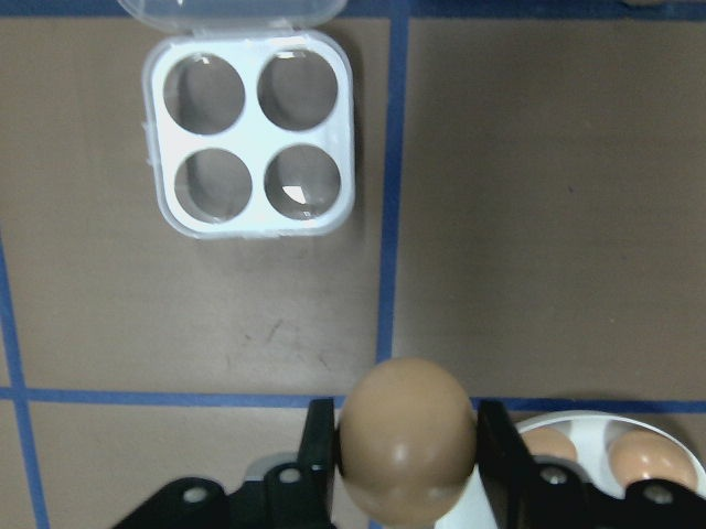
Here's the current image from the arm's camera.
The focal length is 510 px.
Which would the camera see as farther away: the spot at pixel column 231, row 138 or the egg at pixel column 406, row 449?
the spot at pixel column 231, row 138
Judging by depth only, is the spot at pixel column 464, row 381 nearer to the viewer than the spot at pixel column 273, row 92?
no
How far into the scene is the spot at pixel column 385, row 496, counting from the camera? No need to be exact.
~13cm
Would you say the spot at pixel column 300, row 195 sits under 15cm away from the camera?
no
